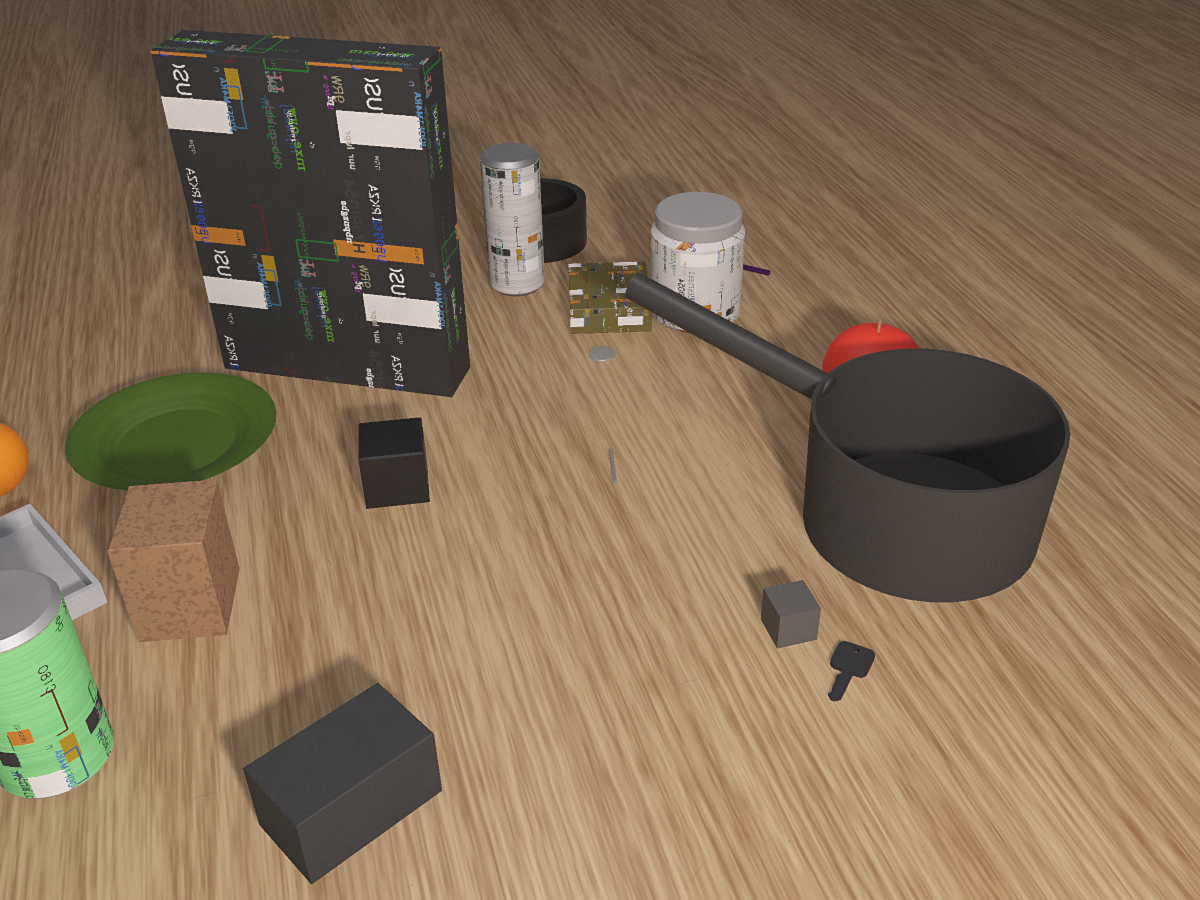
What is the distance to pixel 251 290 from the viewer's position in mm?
1003

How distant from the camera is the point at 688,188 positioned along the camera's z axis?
1.344 metres

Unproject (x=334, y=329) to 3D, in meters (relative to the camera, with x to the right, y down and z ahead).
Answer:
(-0.218, -0.099, 1.006)

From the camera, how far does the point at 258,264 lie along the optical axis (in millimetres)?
986

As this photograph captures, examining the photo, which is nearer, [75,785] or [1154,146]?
[75,785]

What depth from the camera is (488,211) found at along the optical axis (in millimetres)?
1110

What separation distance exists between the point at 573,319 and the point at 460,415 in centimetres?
15.6

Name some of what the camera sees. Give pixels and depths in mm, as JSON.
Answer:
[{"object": "jar", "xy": [699, 251], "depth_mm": 1042}, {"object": "block", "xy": [393, 462], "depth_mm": 880}]

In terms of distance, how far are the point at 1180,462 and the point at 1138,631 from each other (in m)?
0.203

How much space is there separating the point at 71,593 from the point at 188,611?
106 millimetres

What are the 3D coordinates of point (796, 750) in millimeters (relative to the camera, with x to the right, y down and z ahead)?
(115, 176, 716)

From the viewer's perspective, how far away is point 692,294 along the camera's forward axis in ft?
3.499

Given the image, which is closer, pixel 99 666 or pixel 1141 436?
pixel 99 666

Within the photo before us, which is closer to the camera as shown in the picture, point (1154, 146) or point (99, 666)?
point (99, 666)

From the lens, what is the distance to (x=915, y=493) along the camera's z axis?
0.763m

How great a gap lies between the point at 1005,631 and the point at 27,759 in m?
0.592

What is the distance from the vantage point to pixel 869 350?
3.082 feet

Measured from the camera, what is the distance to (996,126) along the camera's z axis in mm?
1473
